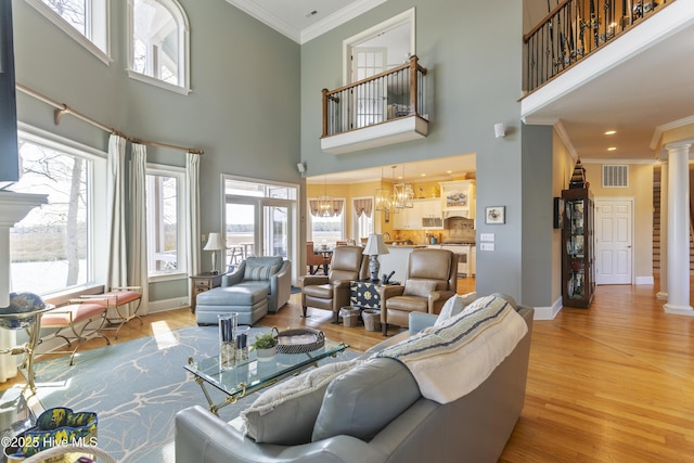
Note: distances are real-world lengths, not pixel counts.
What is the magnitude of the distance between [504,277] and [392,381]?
14.2 ft

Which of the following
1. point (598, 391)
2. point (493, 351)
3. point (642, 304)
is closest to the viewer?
point (493, 351)

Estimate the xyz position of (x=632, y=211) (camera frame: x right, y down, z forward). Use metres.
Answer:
(6.53, -0.45, 7.34)

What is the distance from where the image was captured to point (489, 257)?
4891 millimetres

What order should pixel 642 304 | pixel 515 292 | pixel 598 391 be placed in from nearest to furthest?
pixel 598 391 → pixel 515 292 → pixel 642 304

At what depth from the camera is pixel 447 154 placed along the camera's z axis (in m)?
5.36

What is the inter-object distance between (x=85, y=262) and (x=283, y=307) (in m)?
2.81

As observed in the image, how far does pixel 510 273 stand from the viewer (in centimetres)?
467

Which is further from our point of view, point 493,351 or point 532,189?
point 532,189

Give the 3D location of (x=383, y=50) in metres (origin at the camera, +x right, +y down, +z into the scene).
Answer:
(0.76, -3.76, 6.68)

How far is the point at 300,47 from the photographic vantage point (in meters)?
7.45

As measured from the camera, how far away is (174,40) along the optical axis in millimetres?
5523

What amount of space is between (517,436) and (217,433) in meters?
1.93

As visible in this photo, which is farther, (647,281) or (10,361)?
(647,281)

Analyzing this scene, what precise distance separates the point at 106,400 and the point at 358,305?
2.78 metres

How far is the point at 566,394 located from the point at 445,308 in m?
1.32

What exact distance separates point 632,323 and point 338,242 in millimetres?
7272

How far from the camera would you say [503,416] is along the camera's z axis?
1.77 m

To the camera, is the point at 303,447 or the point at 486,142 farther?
the point at 486,142

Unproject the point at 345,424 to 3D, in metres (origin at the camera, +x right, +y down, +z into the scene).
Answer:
(0.00, 0.55, 0.92)

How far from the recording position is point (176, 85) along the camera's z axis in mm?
5395

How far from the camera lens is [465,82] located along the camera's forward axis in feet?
16.8

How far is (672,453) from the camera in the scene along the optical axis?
1.89 m
